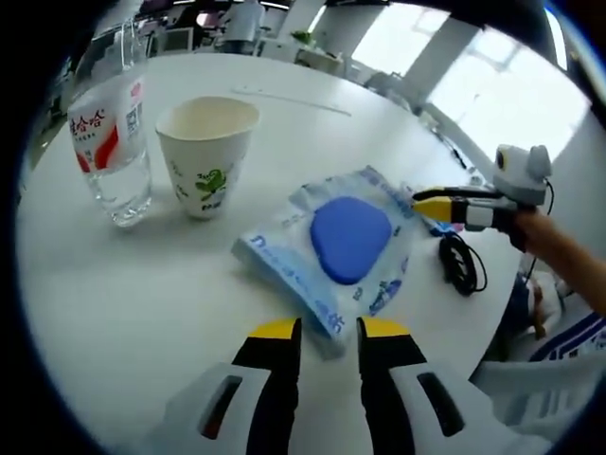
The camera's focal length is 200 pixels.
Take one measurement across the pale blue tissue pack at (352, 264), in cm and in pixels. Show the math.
True size: about 13.1 cm
Opposite edges: (291, 195), (387, 303)
Apparent size = sqrt((387 - 291)^2 + (303 - 195)^2) = 144 px
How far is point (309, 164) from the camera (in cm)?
24.4
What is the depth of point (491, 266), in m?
0.34
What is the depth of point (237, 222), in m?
0.16
